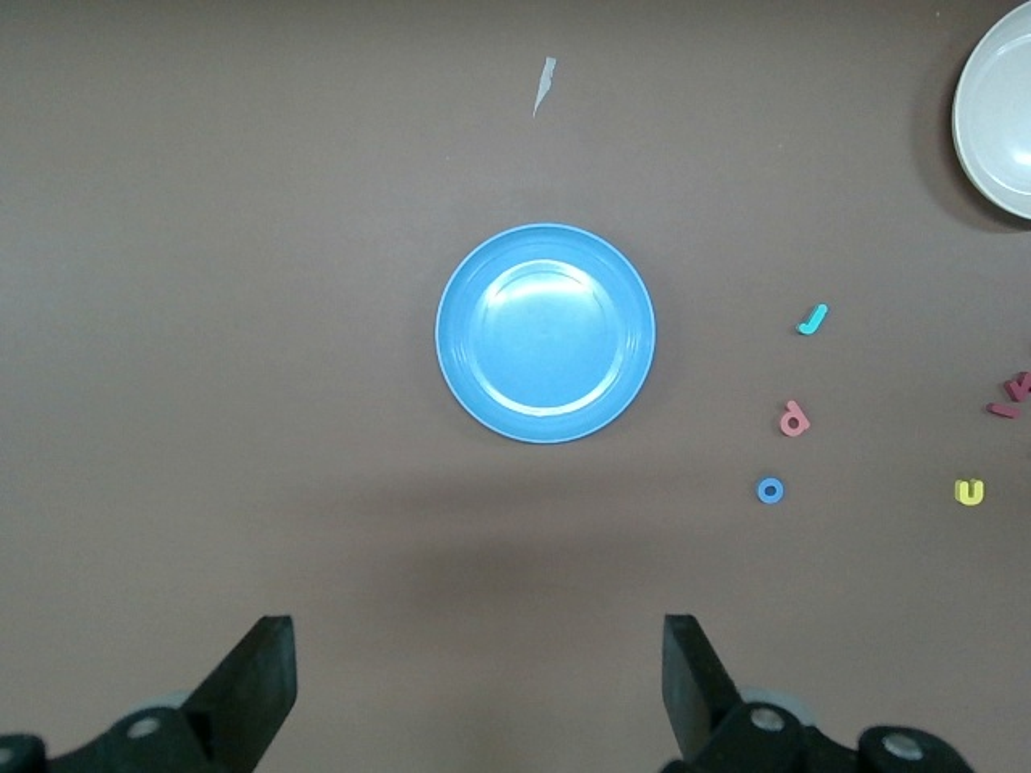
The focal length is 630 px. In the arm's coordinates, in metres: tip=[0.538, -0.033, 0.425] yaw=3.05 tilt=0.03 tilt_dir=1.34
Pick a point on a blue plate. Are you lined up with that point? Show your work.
Blue plate: at (545, 318)
Going straight down, the gripper lands at: (512, 405)
Error right in the picture ≈ 0.033 m
Error up in the picture ≈ 0.079 m
Picture right, in the arm's axes = (cos(yaw), sin(yaw)) = (cos(3.05), sin(3.05)) = (-0.996, 0.091)
Picture up, in the arm's axes = (-sin(yaw), cos(yaw)) = (-0.091, -0.996)
Move = error right · picture right + error up · picture up = 0.033 · (-0.996, 0.091) + 0.079 · (-0.091, -0.996) = (-0.040, -0.076) m
Goal = tip + move = (0.538, -0.033) + (-0.040, -0.076) = (0.498, -0.109) m
Length of the move = √((-0.040)² + (-0.076)²) = 0.086 m
Lined up (within 0.02 m)? 0.086 ≥ 0.02, so no
